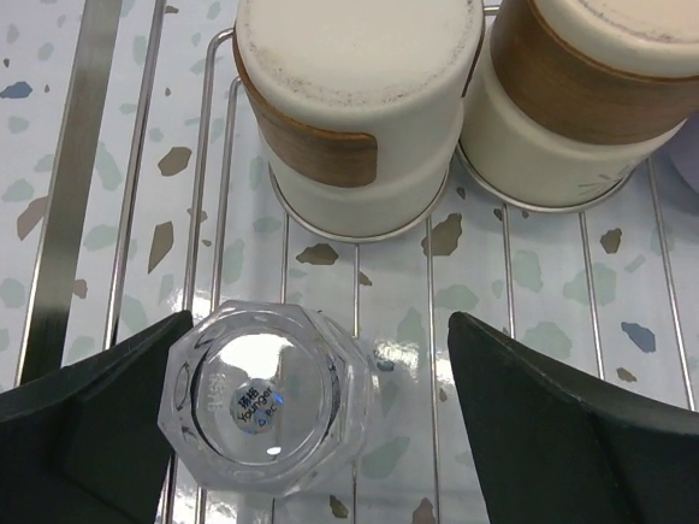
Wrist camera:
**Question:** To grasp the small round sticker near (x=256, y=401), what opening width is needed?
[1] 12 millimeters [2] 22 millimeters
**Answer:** [1] 12 millimeters

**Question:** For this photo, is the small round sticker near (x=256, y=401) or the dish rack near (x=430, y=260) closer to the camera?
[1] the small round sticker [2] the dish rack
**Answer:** [1] the small round sticker

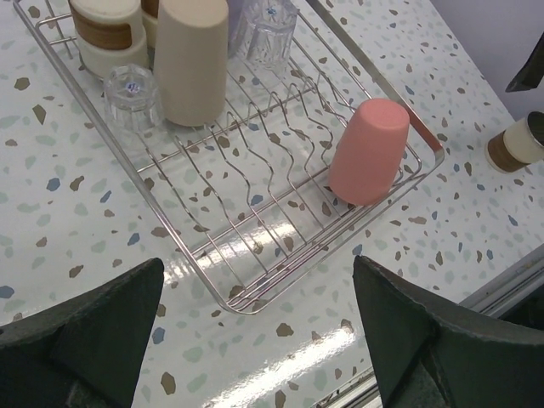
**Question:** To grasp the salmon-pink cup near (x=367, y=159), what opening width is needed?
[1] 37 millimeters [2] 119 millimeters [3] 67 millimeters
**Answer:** [3] 67 millimeters

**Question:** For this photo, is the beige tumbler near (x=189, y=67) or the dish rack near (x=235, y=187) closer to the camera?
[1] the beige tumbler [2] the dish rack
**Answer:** [1] the beige tumbler

